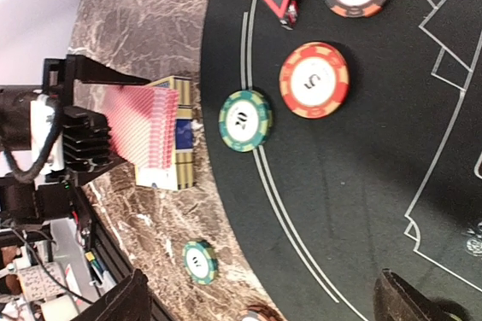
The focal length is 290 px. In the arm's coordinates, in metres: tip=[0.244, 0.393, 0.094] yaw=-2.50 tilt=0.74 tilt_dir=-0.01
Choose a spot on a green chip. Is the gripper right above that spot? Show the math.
Green chip: at (245, 120)
Spot straight below the gripper: (344, 232)
Offset right in the picture ≈ -0.065 m
Offset up in the picture ≈ 0.065 m
Picture right, in the arm's axes = (cos(yaw), sin(yaw)) = (cos(-2.50), sin(-2.50)) = (-0.801, -0.598)
Picture up, in the arm's axes = (-sin(yaw), cos(yaw)) = (0.598, -0.801)
Move = offset right × picture right + offset up × picture up = -0.065 × (-0.801, -0.598) + 0.065 × (0.598, -0.801) = (0.091, -0.013) m
New position = tip + move = (0.244, 0.393) + (0.091, -0.013) = (0.335, 0.380) m
Distance to move = √(0.091² + (-0.013)²) = 0.092 m
Lined up (within 0.02 m)? 0.092 ≥ 0.02, so no
